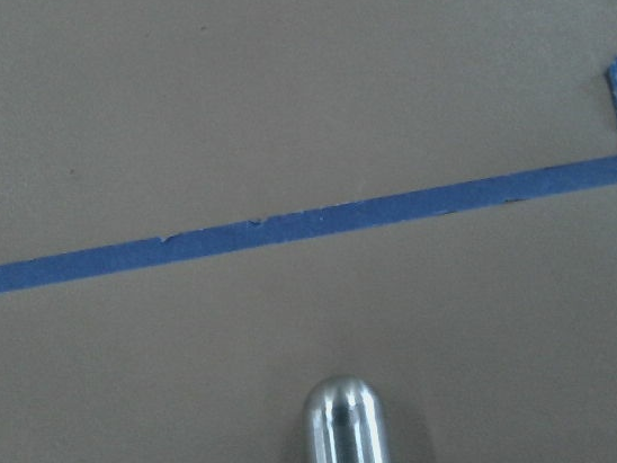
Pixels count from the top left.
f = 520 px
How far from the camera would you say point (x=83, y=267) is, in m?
0.180
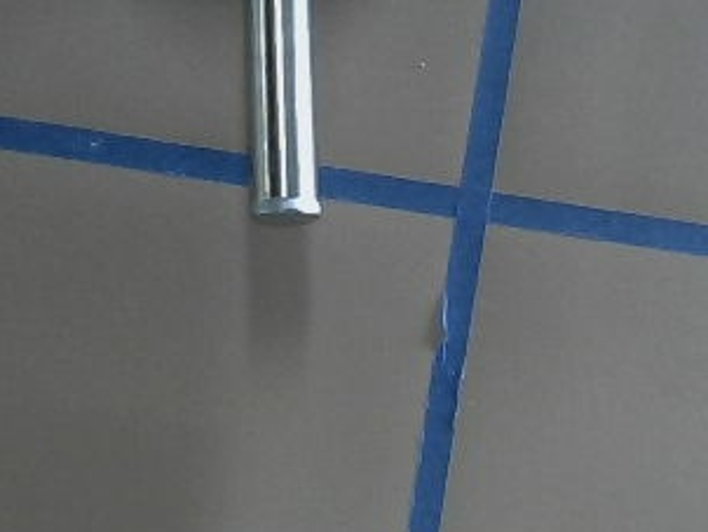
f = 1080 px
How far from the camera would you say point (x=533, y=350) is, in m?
0.337
